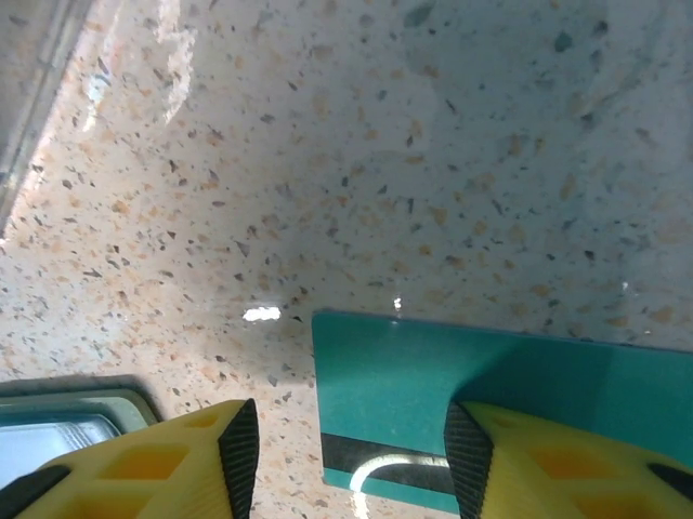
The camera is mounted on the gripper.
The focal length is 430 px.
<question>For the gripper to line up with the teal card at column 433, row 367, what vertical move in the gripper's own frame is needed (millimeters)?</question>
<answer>14 up</answer>
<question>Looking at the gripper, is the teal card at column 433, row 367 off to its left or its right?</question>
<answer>right</answer>
